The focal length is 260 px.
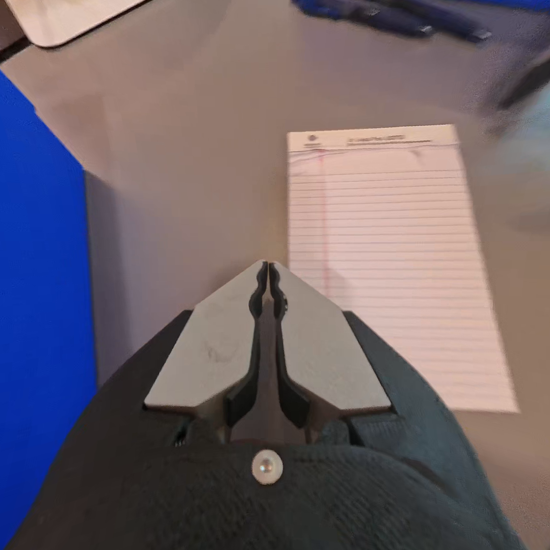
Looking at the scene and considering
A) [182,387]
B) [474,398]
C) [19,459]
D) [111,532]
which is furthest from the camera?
[474,398]

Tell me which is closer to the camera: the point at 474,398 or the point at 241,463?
the point at 241,463

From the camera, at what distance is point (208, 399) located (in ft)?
0.209

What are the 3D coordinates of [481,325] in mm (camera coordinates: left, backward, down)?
(-129, -163, 32)

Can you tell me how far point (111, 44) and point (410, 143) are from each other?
1.040 ft

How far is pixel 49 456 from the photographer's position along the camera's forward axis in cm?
11.5

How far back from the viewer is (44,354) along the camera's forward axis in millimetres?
128

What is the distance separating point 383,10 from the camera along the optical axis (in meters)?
0.252

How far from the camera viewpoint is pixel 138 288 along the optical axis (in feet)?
0.615

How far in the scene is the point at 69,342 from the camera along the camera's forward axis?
149 mm

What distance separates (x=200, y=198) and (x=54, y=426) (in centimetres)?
16.9

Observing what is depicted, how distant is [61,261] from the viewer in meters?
0.161

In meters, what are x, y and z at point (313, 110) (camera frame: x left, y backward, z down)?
(-0.033, -0.230, -0.141)

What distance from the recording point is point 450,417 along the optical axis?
0.203 feet

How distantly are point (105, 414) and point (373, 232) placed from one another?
18.1 centimetres

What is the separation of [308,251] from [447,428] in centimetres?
13.9

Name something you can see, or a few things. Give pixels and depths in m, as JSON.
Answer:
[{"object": "white lined notepad", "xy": [385, 262], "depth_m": 0.181}, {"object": "blue box", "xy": [12, 245], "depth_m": 0.127}]

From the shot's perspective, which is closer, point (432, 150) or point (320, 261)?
point (320, 261)
